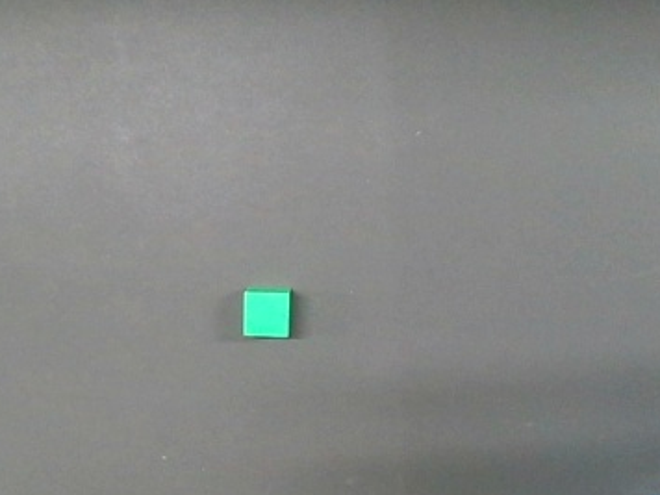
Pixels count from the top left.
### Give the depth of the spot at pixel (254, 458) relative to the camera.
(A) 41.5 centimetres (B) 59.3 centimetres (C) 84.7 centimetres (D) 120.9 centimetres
(B)

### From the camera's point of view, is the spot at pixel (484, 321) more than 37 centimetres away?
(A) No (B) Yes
(B)

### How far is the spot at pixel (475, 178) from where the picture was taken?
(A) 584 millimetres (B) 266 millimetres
(A)

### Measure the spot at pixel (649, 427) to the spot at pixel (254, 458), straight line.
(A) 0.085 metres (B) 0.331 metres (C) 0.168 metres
(B)

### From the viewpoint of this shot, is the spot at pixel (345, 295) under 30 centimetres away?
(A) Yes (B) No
(B)

